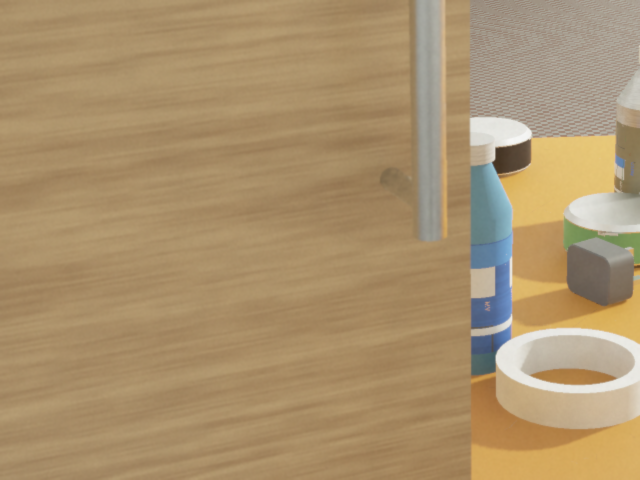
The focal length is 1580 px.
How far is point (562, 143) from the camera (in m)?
1.50
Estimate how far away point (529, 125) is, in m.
3.86
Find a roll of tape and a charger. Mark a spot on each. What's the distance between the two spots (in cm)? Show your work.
Roll of tape: at (569, 399), depth ~ 94.7 cm
Charger: at (601, 271), depth ~ 112.0 cm
Difference across the image ~ 8.9 cm
Depth difference = 112.0 - 94.7 = 17.3 cm
Straight-line distance = sqrt(difference across the image**2 + depth difference**2) = sqrt(8.9**2 + 17.3**2) = 19.5 cm
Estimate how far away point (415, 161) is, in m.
0.48
